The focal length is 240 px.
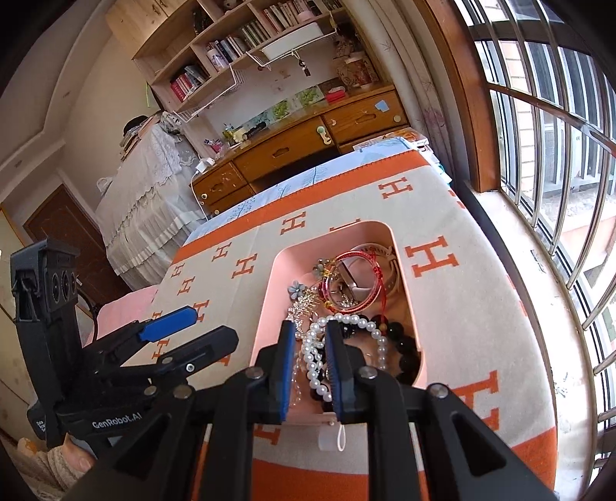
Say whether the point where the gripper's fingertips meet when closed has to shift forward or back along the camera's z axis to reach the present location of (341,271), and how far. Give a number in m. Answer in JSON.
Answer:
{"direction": "forward", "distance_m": 0.095}

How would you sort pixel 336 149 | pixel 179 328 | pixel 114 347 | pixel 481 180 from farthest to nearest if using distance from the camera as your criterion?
1. pixel 336 149
2. pixel 481 180
3. pixel 179 328
4. pixel 114 347

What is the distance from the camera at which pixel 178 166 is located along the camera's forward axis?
1.216 m

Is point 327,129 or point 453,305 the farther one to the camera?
point 327,129

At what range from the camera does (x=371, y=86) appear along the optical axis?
2.630 feet

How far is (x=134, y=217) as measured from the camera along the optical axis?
1373 millimetres

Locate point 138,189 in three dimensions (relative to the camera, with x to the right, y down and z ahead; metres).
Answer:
(-1.202, -0.538, 1.283)

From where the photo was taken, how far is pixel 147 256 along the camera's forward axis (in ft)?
4.985

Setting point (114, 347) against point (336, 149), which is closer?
point (114, 347)

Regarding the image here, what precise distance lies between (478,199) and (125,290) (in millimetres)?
3287

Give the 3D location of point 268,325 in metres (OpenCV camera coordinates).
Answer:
(-0.037, 0.055, 0.209)

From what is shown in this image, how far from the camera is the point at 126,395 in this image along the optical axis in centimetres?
7.5

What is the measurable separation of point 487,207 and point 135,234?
2094mm

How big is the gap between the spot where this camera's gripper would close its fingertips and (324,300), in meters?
0.095

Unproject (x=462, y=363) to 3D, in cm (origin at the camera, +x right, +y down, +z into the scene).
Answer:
(11.3, 7.3, 13.6)

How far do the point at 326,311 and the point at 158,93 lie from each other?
165.2cm

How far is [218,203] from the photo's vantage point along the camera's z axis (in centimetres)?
125.0

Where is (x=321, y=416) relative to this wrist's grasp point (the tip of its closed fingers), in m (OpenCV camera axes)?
(0.007, 0.064, 0.005)

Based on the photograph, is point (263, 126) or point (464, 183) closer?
point (464, 183)

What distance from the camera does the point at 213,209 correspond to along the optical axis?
1287 millimetres

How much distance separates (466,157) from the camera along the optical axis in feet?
2.218

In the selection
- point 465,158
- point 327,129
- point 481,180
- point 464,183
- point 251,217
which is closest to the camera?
point 251,217

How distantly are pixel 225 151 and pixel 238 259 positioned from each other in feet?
3.933

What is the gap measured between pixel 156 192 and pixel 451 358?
1.602 m

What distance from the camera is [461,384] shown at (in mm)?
127

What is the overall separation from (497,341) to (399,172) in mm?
299

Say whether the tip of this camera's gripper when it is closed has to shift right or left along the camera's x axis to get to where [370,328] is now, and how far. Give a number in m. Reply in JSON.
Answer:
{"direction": "right", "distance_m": 0.047}
